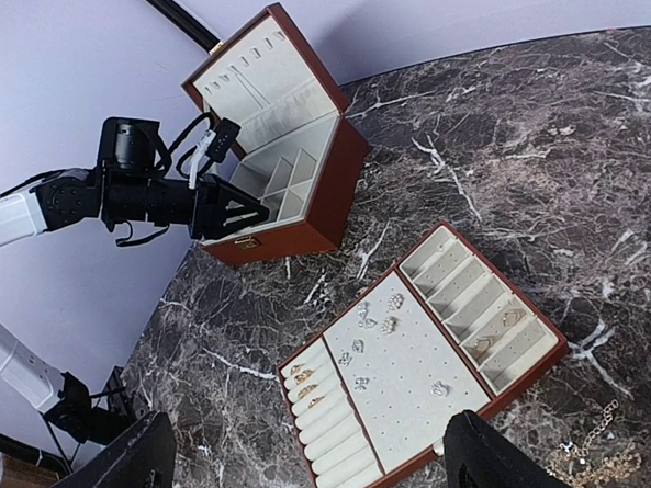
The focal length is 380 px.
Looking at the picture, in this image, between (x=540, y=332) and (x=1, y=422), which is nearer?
(x=540, y=332)

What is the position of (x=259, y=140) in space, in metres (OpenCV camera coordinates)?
(-0.107, -0.169, 0.592)

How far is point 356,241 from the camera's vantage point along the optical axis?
0.415 meters

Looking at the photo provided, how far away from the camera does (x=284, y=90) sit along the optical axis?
1.646 ft

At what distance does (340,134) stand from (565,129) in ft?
0.881

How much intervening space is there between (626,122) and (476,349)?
24.7 centimetres

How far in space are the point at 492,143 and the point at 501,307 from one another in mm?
192

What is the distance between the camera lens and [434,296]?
11.20 inches

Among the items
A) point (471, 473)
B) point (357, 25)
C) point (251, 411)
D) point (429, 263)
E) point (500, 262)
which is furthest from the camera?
point (357, 25)

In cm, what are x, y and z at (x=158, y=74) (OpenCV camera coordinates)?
(-35.8, -37.0, 70.2)

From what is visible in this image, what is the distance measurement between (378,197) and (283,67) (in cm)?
22.5

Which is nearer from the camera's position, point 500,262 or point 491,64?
point 500,262

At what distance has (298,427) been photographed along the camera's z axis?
0.976ft

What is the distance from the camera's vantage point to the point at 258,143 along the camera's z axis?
597 millimetres

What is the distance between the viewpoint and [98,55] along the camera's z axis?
0.610 metres

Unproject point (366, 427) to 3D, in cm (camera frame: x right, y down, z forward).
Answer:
(3.1, 13.6, 25.7)

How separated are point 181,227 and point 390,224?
0.539 meters

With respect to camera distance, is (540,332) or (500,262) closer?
(540,332)

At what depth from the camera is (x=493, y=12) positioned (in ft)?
1.348

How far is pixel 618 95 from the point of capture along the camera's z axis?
0.878 feet

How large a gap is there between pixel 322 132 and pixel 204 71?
21.9cm

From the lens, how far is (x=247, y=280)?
1.720 feet

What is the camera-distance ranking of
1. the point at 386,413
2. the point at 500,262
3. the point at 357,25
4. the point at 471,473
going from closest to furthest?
1. the point at 471,473
2. the point at 386,413
3. the point at 500,262
4. the point at 357,25
